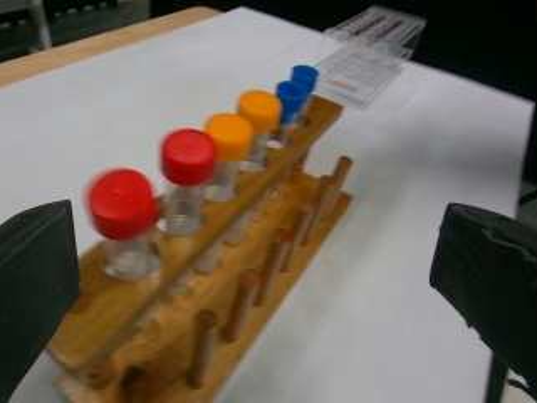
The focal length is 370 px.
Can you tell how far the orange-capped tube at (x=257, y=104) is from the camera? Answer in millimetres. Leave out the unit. 172
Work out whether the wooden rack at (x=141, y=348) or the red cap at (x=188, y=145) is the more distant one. wooden rack
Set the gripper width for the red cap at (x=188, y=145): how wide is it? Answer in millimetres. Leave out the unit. 19
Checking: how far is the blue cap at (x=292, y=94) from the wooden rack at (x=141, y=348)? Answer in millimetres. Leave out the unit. 160
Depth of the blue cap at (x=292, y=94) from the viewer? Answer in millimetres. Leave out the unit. 200
